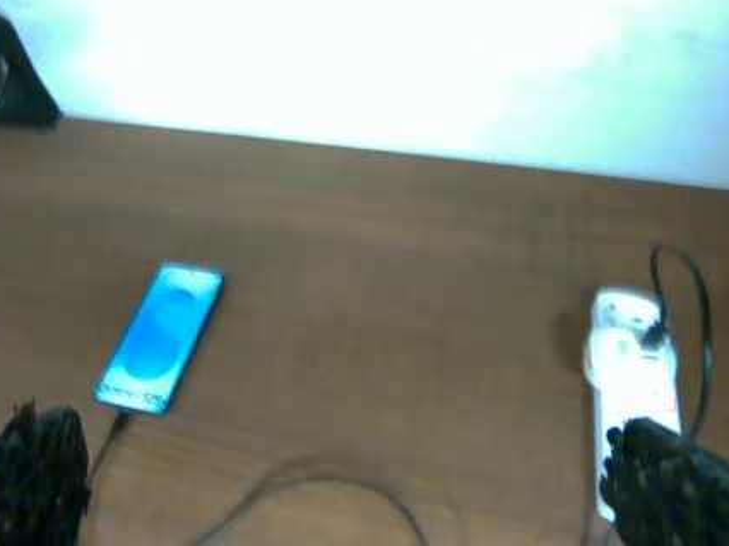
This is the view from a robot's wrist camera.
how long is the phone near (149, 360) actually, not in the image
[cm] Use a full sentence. A ruler laid along the phone near (149, 360) would read about 15.8 cm.
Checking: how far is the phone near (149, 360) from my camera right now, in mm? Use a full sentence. The estimated depth of the phone near (149, 360) from the camera is 534 mm.
